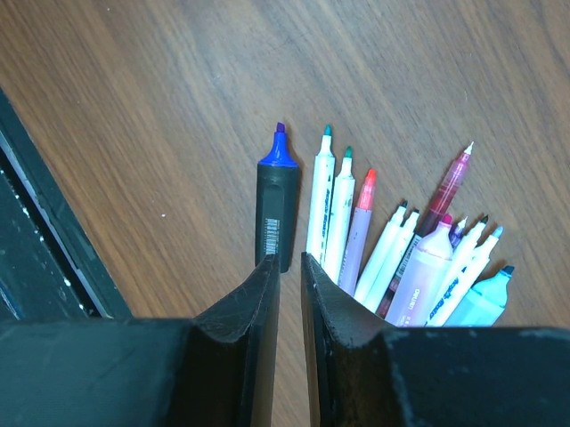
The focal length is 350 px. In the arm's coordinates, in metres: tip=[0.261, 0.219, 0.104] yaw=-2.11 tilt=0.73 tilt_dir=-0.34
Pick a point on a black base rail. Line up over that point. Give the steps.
Black base rail: at (36, 250)
Going straight down, the gripper lands at: (312, 225)
Offset right in the picture ≈ -0.230 m
Offset up in the picture ≈ -0.032 m
Picture right, in the arm's axes = (cos(yaw), sin(yaw)) = (cos(-2.11), sin(-2.11)) = (-0.513, -0.858)
Picture up, in the arm's axes = (-sin(yaw), cos(yaw)) = (0.858, -0.513)
Move = offset right × picture right + offset up × picture up = -0.230 × (-0.513, -0.858) + (-0.032) × (0.858, -0.513) = (0.091, 0.214) m
Target = tip + move = (0.261, 0.219) + (0.091, 0.214) = (0.352, 0.433) m
Length of the move = √(0.091² + 0.214²) = 0.233 m
Lined up already (within 0.02 m)? 0.233 ≥ 0.02, so no
